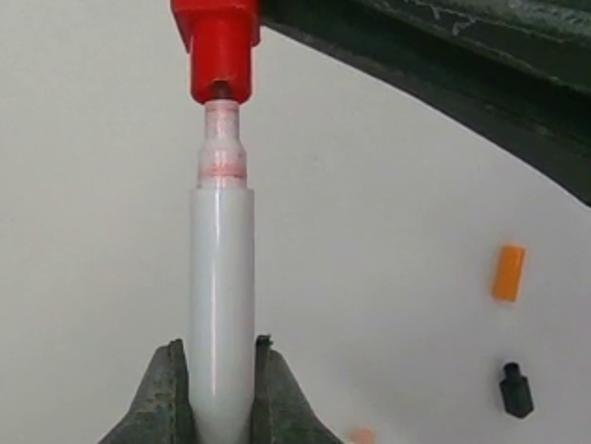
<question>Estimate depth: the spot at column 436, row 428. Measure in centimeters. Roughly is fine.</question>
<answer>Somewhere near 45 centimeters.</answer>
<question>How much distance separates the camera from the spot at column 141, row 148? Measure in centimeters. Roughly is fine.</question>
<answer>The spot at column 141, row 148 sits about 33 centimeters away.</answer>
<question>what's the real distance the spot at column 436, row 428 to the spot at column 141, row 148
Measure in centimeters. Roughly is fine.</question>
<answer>Best guess: 24 centimeters.</answer>
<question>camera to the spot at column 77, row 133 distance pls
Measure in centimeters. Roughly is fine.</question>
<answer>The camera is 31 centimeters from the spot at column 77, row 133.</answer>
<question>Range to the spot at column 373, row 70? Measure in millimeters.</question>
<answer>Its depth is about 131 millimeters.</answer>
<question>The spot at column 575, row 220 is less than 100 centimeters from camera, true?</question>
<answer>Yes</answer>
